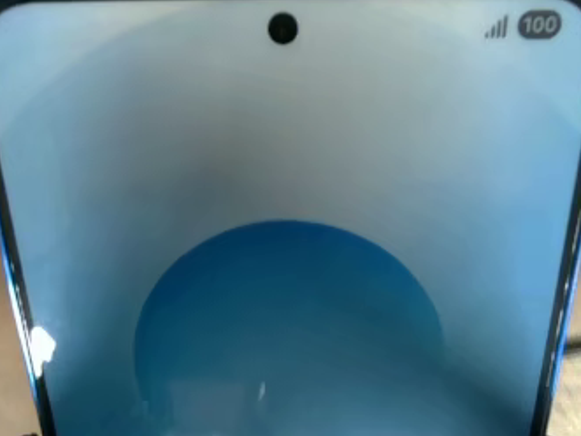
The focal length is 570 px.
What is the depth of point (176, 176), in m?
0.074
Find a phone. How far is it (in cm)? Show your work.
Pixel: (290, 152)
Edge pixels: (9, 279), (573, 279)
Size in the image = 573 - 9 = 564 px
True size ≈ 7.8 cm
Depth = focal length · true size / size in the image = 570 · 7.8 / 564 = 7.9 cm
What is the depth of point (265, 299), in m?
0.080
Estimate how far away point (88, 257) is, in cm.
7.8
